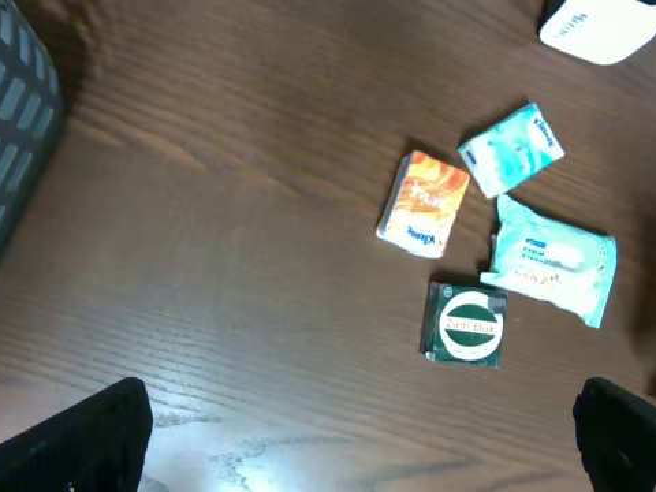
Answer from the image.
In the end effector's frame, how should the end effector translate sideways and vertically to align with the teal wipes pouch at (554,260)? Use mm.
163mm to the right and 100mm down.
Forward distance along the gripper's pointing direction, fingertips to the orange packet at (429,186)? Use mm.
Roughly 266mm.
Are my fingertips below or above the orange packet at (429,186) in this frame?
Below.
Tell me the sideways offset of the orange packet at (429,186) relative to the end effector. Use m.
0.056m to the right.
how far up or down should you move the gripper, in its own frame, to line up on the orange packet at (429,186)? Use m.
0.040m down.
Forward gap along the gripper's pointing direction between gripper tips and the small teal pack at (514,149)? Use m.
Roughly 0.296m.
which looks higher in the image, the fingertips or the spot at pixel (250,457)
The fingertips.
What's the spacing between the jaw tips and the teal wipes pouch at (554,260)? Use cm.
Roughly 32.0cm.
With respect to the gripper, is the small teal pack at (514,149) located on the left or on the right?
Right.
